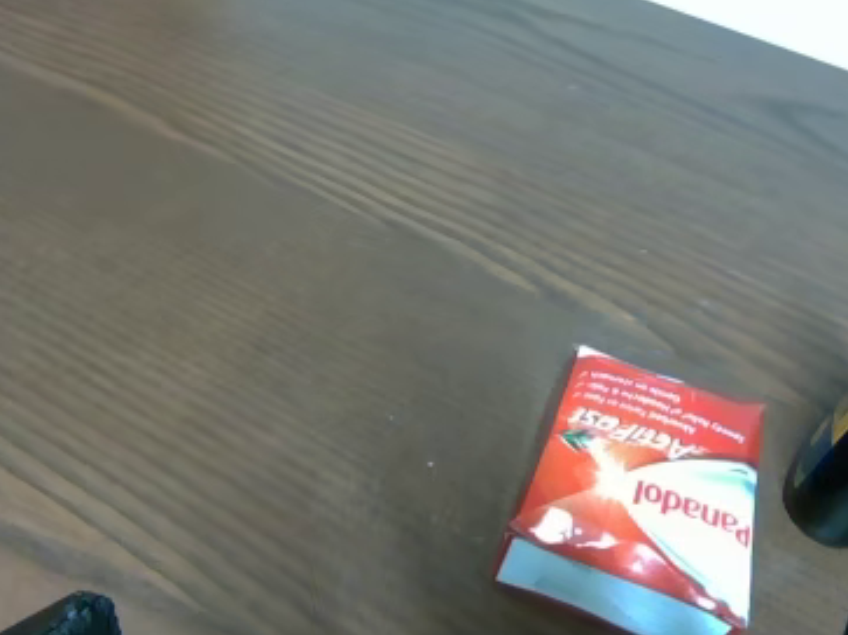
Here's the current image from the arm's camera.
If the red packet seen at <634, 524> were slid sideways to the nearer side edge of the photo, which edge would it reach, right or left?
Right.
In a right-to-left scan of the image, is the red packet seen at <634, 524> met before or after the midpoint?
Before.
